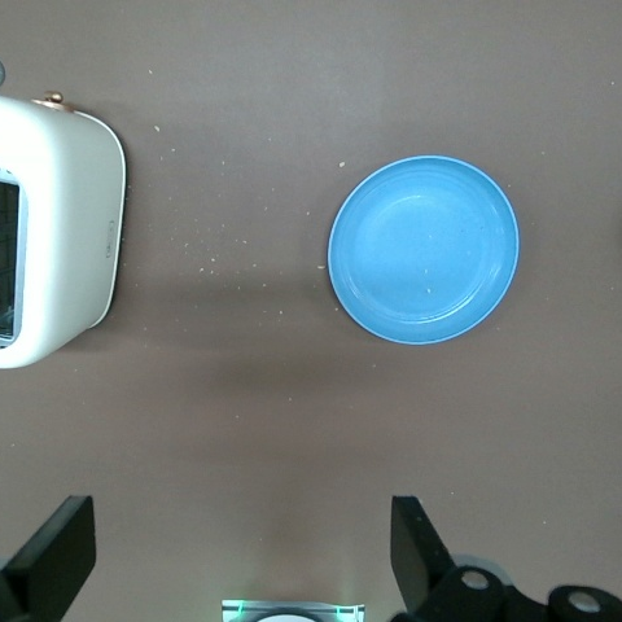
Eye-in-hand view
Moving straight along its axis, the tool tip reaches the level of the white toaster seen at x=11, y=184 after 0.240 m.
Measured from the fingertips, the blue plate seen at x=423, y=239 is 0.435 m away.
To line the gripper up with the white toaster in its own frame, it must move 0.145 m up.
To line up with the white toaster, the gripper must shift left.
